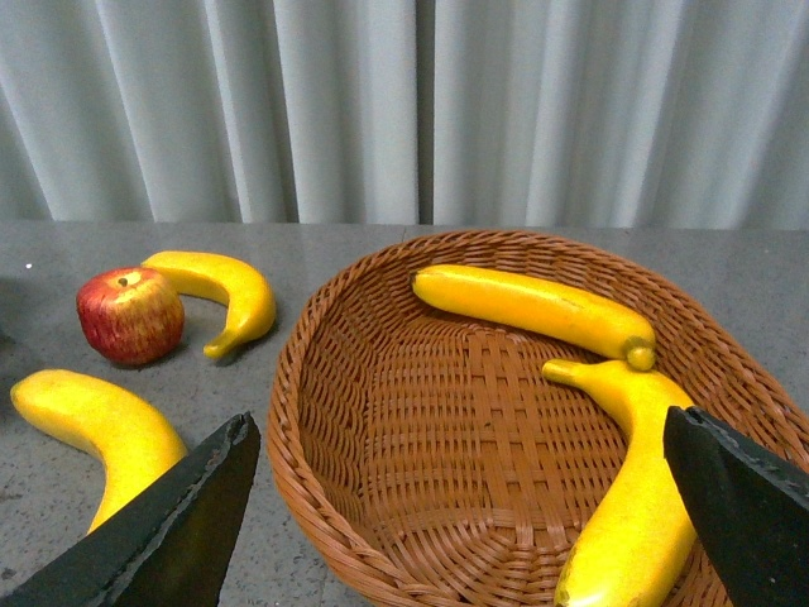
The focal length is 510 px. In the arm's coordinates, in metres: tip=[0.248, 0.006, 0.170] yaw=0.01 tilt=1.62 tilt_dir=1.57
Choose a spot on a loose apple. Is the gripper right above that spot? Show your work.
Loose apple: pixel (128, 315)
Where the gripper would land: below the image
Error right in the image ≈ -0.210 m
Error up in the image ≈ 0.238 m
Image right, in the arm's axes = (cos(yaw), sin(yaw)) = (cos(0.01), sin(0.01)) = (1.000, 0.010)
Image up, in the arm's axes = (-sin(yaw), cos(yaw)) = (-0.010, 1.000)
Move = error right × image right + error up × image up = -0.210 × (1.000, 0.010) + 0.238 × (-0.010, 1.000) = (-0.212, 0.236) m
Target = tip + move = (0.248, 0.006) + (-0.212, 0.236) = (0.036, 0.242) m
Distance to move = √((-0.212)² + 0.236²) = 0.317 m
Lined up (within 0.02 m)? 0.317 ≥ 0.02, so no
